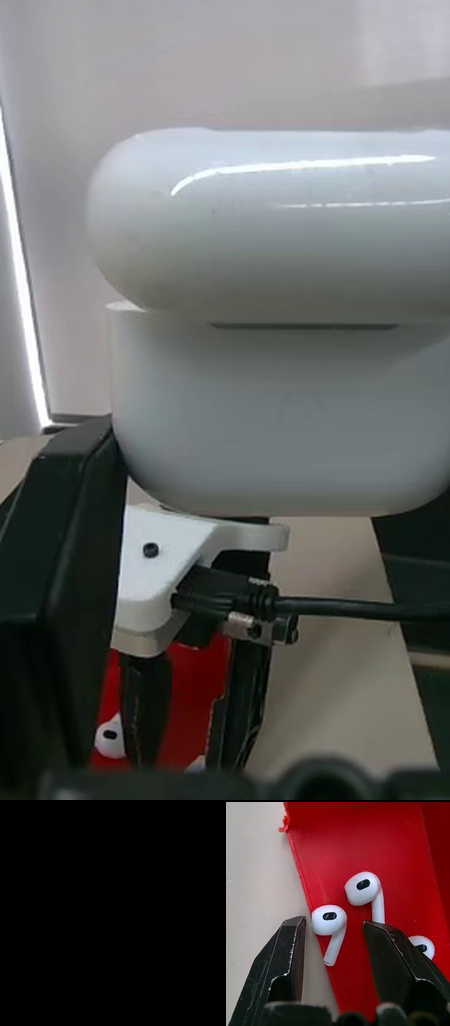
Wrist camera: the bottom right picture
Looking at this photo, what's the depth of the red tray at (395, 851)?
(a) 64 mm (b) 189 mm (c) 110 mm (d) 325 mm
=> c
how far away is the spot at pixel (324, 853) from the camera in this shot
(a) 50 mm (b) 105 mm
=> b
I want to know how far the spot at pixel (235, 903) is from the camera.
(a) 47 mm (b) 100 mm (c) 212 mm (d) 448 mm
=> b
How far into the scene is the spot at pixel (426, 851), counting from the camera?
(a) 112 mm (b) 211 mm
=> a
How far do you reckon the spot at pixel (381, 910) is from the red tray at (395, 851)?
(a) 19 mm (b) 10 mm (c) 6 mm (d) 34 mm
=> d
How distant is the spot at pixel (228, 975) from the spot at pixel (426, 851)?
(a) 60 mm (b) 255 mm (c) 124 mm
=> c
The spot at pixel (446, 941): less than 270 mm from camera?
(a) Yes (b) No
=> a
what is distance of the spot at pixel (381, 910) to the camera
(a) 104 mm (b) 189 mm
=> a
